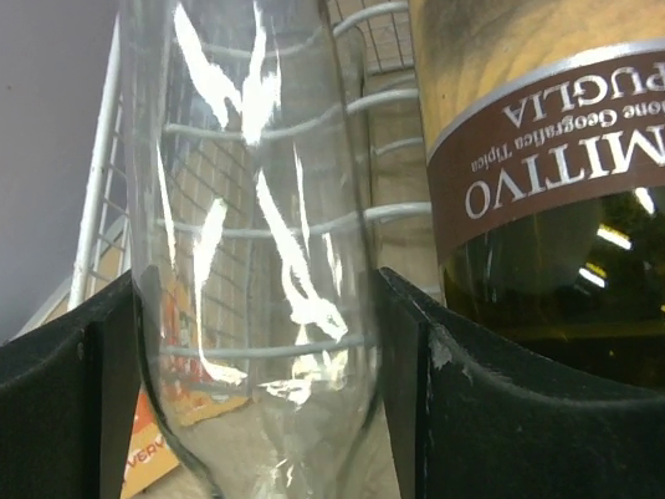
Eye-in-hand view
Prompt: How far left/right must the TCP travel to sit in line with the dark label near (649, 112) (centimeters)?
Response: Probably 6.9 cm right.

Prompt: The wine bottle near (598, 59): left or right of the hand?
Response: Pretty sure it's right.

